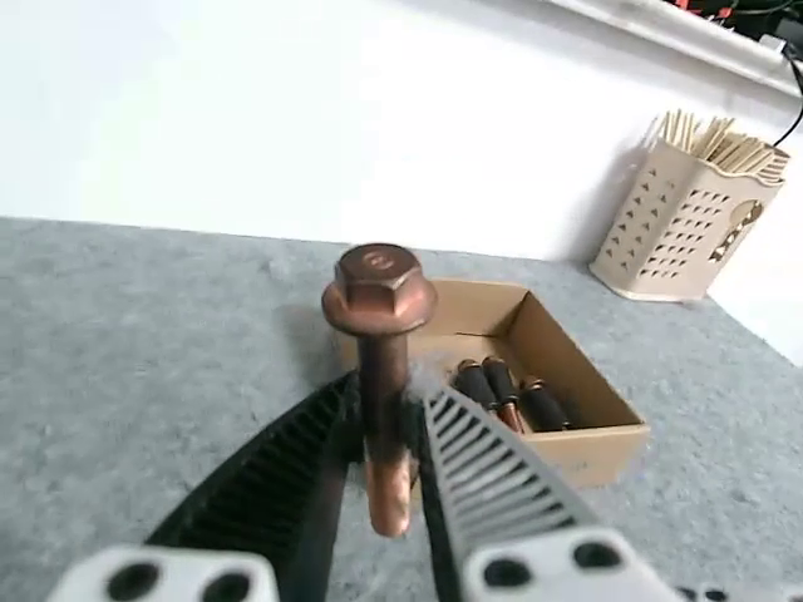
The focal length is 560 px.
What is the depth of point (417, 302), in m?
0.102
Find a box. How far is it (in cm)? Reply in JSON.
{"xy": [481, 320], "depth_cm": 44.7}
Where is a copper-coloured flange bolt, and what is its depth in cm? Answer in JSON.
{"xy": [380, 297], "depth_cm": 9.8}
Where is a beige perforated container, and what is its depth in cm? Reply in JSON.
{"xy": [686, 213], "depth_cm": 59.0}
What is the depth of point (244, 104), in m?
0.419
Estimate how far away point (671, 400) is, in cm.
47.2
